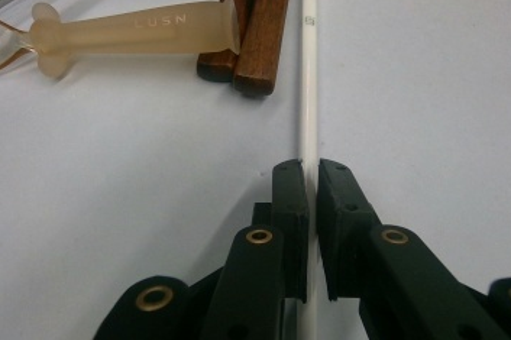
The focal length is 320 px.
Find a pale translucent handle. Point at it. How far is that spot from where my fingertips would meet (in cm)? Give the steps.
Where the fingertips would meet: at (307, 187), depth ≈ 11.4 cm
Pale translucent handle: at (190, 28), depth ≈ 11.4 cm
Ahead = object depth - fingertip depth = 11.4 - 11.4 = 0.0 cm
Right of the fingertips ≈ -4.3 cm
Down from the fingertips ≈ -5.8 cm
Total distance = sqrt(ahead^2 + right^2 + down^2) = sqrt(0.0^2 + (-4.3)^2 + (-5.8)^2) = 7.2 cm
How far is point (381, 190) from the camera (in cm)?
11.9
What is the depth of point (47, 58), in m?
0.121
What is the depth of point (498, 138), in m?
0.133
